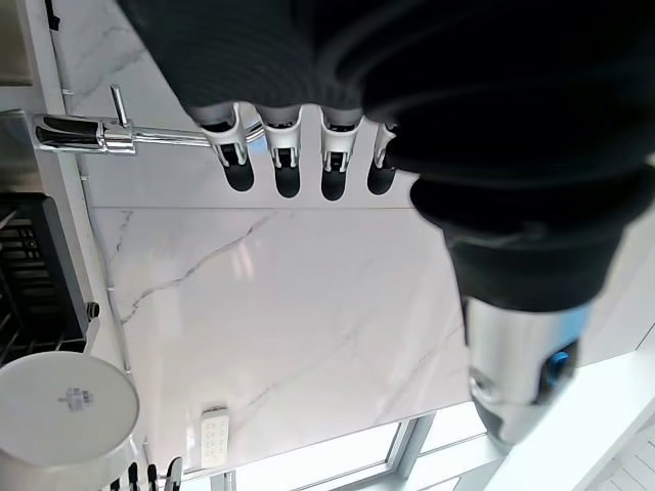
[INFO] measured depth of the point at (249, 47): 65 millimeters
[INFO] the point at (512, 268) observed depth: 61 millimeters
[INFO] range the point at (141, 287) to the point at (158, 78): 371 millimeters
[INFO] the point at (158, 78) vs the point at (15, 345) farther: the point at (158, 78)
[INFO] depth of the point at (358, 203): 711 millimeters
